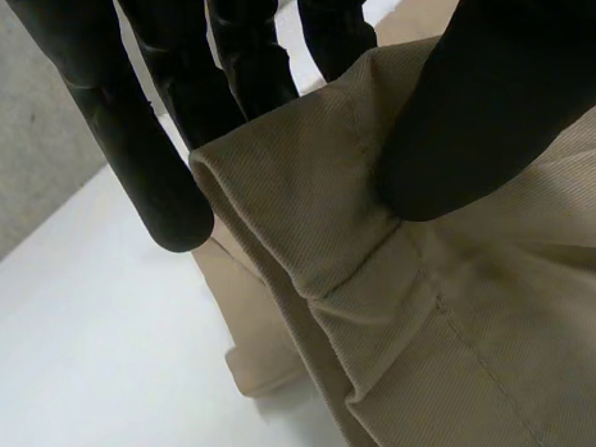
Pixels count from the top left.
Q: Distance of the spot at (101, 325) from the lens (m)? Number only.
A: 0.398
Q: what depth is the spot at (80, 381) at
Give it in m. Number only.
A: 0.360
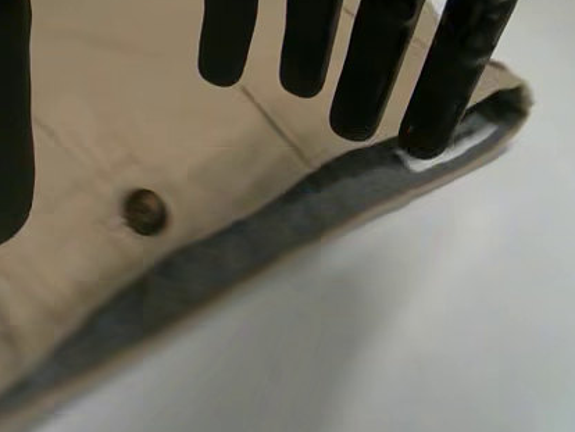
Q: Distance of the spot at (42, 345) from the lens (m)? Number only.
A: 0.175
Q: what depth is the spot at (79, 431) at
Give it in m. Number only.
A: 0.162
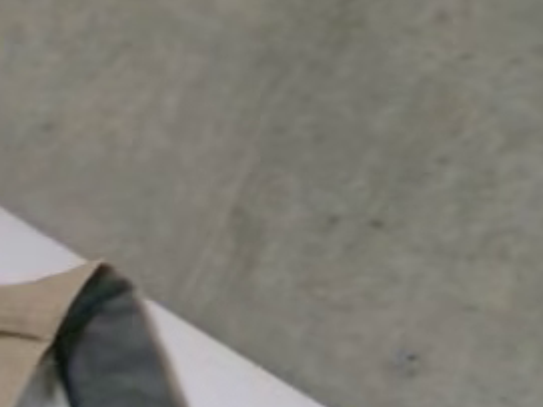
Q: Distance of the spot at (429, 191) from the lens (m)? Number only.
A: 0.677
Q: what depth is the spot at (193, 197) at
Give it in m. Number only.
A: 0.750
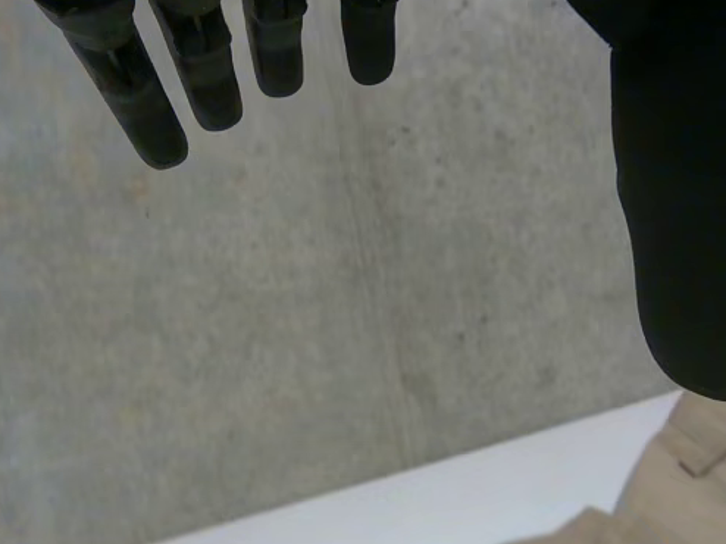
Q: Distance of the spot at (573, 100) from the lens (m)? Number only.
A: 0.775
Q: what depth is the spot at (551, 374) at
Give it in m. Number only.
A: 0.771
